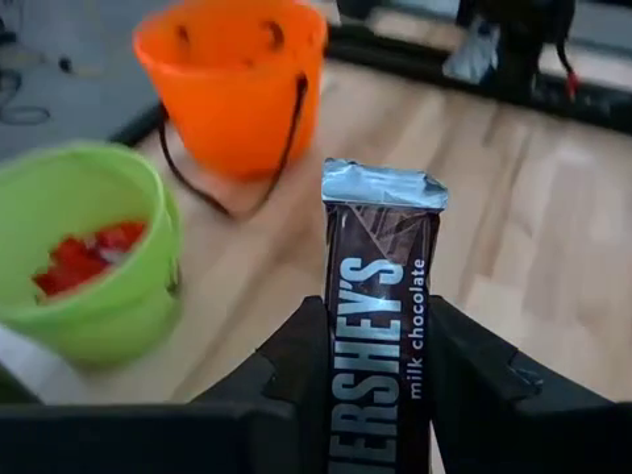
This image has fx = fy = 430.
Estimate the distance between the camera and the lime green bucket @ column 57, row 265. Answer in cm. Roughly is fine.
about 35cm
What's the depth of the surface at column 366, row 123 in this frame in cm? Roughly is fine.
about 53cm
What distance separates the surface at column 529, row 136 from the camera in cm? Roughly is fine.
about 50cm
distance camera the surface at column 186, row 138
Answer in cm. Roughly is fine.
about 44cm
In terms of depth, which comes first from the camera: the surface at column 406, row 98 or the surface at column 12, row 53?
the surface at column 406, row 98
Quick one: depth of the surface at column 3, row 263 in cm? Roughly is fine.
about 32cm
